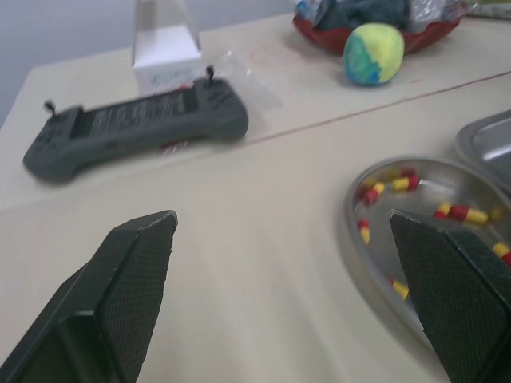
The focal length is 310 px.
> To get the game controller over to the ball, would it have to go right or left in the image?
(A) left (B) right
B
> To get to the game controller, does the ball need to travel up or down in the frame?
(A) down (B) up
A
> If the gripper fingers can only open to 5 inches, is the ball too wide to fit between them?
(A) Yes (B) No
B
